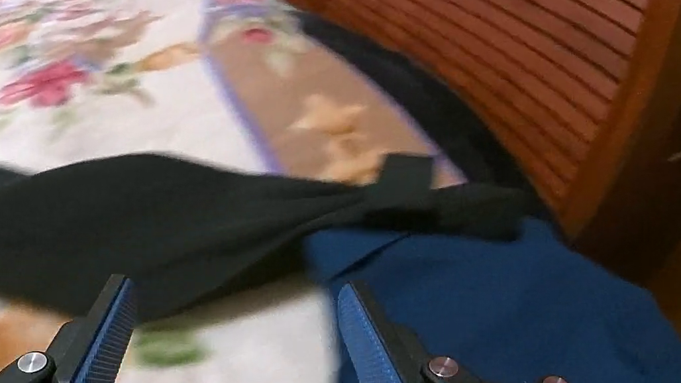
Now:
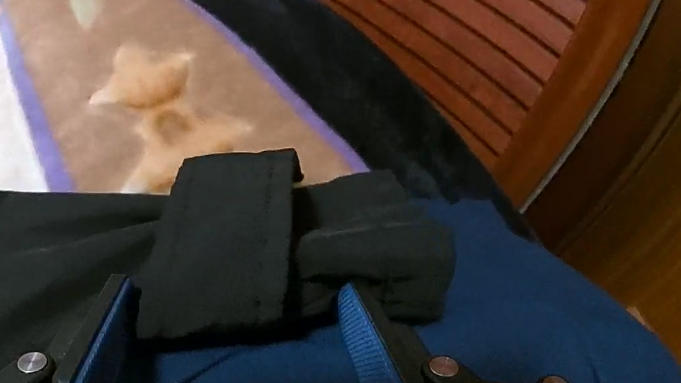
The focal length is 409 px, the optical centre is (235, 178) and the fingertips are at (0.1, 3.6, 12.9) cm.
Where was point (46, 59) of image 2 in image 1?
[253, 94]
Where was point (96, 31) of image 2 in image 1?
[291, 80]
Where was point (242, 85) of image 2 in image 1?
[397, 130]
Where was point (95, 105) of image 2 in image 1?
[296, 128]
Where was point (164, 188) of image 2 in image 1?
[349, 180]
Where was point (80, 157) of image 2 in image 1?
[291, 158]
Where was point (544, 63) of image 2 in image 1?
[592, 132]
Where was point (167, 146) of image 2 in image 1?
[350, 158]
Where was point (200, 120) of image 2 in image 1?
[370, 146]
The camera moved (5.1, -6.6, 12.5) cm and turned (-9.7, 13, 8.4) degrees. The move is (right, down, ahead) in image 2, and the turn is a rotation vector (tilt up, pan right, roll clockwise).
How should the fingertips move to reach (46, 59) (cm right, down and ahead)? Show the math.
Same point in image 1: (253, 94)
Lens distortion: too large to triangulate
Estimated depth ≈ 27.7 cm
Right of the camera ≈ -14.4 cm
Down from the camera ≈ -9.0 cm
Offset = (right, down, depth) − fingertips = (-14.4, -9.0, 27.7) − (0.1, 3.6, 12.9) = (-14.5, -12.6, 14.8) cm
Between the fingers? no
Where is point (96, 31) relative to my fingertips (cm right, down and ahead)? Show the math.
Same point in image 1: (291, 80)
Lens distortion: too large to triangulate
Estimated depth ≈ 28.7 cm
Right of the camera ≈ -10.7 cm
Down from the camera ≈ -11.3 cm
Offset = (right, down, depth) − fingertips = (-10.7, -11.3, 28.7) − (0.1, 3.6, 12.9) = (-10.8, -14.9, 15.8) cm
Between the fingers? no
